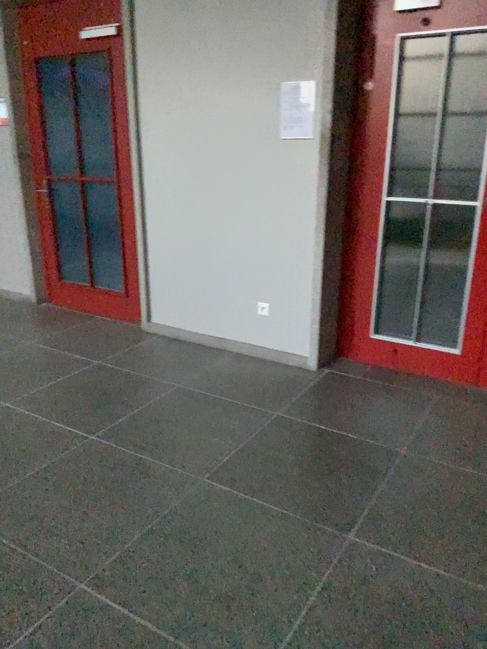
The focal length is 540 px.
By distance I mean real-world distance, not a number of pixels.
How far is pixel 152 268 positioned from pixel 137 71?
4.41 ft

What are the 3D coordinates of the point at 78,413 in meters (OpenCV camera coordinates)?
(-0.88, 0.51, 2.88)

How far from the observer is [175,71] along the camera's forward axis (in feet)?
11.3

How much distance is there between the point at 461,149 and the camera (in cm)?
297

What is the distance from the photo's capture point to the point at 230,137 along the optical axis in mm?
3365

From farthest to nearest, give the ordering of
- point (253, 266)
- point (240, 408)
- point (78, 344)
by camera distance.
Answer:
point (78, 344) → point (253, 266) → point (240, 408)

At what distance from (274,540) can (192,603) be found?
0.40 m

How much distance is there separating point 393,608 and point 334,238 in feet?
7.35

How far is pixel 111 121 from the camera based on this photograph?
3883 millimetres

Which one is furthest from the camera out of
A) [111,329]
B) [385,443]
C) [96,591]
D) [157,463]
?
[111,329]

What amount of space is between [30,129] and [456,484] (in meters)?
4.04

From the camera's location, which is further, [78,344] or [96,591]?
[78,344]

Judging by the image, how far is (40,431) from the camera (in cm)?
271

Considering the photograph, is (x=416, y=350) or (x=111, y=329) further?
(x=111, y=329)

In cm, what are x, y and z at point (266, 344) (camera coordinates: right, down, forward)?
(16, 19, 364)

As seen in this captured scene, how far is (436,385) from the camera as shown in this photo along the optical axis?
324 cm

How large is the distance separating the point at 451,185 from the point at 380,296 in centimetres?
78

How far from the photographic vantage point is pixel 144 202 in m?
3.87

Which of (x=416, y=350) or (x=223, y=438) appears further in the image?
(x=416, y=350)

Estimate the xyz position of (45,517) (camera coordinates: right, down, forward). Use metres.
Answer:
(-0.77, 0.78, 2.09)

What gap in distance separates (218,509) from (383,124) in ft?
7.50

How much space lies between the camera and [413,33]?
9.48 feet

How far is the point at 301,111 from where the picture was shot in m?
3.07
